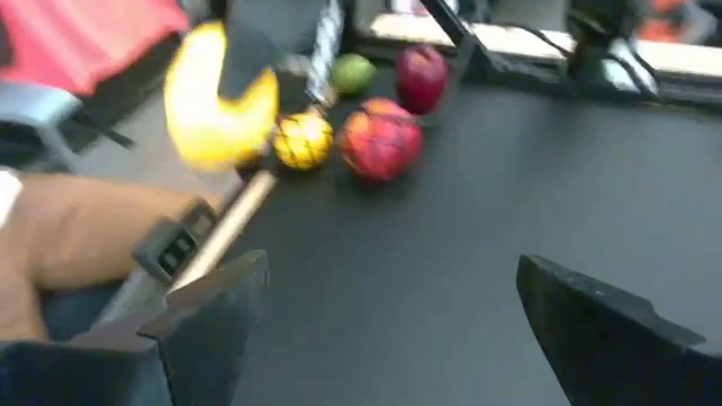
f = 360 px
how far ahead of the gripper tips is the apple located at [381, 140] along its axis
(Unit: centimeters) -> 28.9
